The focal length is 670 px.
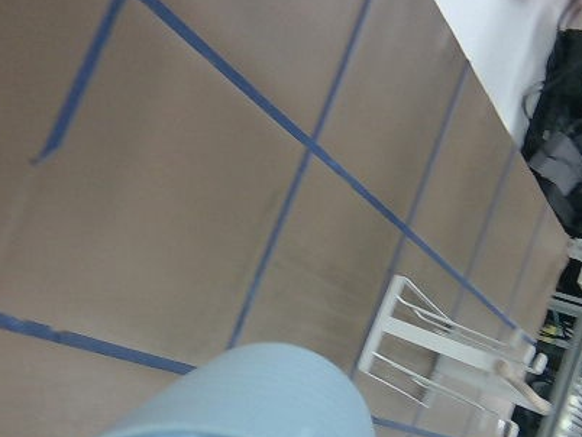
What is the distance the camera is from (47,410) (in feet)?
1.601

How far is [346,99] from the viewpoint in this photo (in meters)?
0.689

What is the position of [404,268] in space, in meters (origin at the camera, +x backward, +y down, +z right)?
(-0.870, 0.065, 0.149)

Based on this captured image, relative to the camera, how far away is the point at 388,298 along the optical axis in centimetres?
84.3

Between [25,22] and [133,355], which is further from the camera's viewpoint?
[133,355]

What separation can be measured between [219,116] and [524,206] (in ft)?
2.533

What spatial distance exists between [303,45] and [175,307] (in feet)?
0.854

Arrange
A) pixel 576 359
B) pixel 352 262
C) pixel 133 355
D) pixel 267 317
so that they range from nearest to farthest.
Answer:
pixel 133 355 → pixel 267 317 → pixel 352 262 → pixel 576 359

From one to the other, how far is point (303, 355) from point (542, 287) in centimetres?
127.6

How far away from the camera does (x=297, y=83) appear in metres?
0.627

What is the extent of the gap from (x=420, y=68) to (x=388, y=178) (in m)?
0.133

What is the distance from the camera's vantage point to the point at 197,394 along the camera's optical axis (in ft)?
0.491

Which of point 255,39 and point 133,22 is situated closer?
point 133,22

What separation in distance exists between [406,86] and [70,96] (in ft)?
1.404

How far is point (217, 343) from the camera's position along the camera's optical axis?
0.616m

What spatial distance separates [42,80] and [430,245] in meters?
0.603

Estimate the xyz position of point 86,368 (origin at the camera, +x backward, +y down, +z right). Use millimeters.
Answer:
(-508, 113, -154)

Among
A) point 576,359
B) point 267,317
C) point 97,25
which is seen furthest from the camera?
point 576,359

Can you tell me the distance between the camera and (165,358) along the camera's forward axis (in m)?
0.569

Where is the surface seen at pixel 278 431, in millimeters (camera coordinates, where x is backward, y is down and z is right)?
(-133, 43, -3)

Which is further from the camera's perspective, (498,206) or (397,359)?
(498,206)

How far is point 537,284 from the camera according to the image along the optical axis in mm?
1333

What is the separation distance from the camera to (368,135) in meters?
0.735
